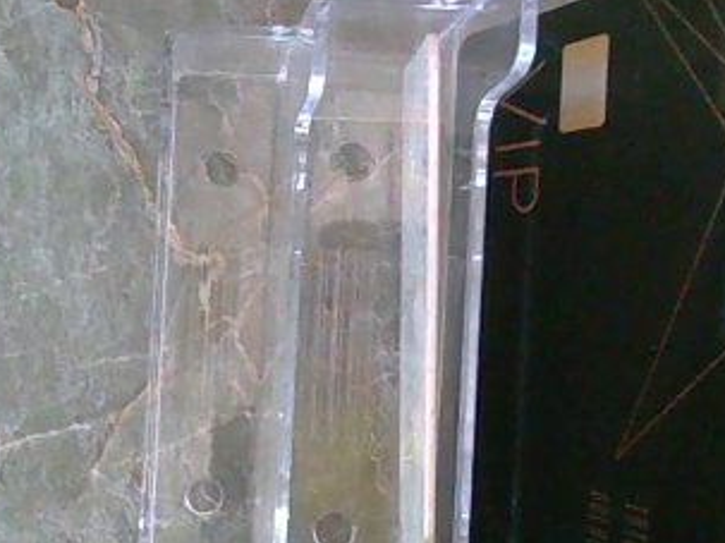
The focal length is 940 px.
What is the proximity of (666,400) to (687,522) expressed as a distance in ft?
0.040

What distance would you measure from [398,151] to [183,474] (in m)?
0.073

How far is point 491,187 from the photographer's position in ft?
0.401

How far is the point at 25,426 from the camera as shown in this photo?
179mm

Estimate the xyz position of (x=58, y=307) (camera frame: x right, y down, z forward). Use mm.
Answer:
(-56, 7, 180)

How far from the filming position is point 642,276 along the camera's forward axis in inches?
3.87

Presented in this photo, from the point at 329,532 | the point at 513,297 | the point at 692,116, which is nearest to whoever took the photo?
the point at 692,116

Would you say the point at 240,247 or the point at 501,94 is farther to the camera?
the point at 240,247

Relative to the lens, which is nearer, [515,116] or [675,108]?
[675,108]

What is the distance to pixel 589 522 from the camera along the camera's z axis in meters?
0.103

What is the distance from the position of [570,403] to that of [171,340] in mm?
94

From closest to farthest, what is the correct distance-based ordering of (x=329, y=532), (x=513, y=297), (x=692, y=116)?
(x=692, y=116)
(x=513, y=297)
(x=329, y=532)

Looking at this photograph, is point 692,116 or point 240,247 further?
point 240,247

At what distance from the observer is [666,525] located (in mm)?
93

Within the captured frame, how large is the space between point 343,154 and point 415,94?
0.018m

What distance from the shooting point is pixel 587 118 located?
10.8 centimetres

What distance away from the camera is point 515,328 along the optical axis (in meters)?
0.117

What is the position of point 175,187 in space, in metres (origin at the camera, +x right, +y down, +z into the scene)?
(-0.035, -0.016, 0.180)

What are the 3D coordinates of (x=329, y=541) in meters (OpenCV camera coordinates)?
(-0.006, 0.051, 0.178)

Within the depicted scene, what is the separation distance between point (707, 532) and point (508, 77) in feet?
0.202

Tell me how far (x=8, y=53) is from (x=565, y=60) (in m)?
0.115

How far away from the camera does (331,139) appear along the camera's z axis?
7.08 inches

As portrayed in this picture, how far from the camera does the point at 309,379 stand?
0.179 m
